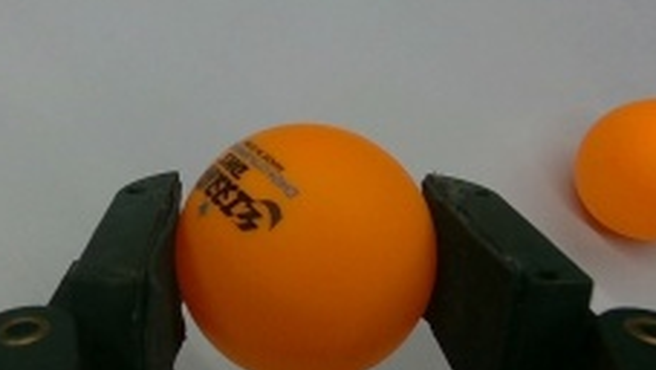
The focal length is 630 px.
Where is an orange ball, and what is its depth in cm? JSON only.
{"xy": [304, 238], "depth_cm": 6.7}
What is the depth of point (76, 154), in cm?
18.1
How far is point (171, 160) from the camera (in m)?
0.184
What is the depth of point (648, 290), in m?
0.178
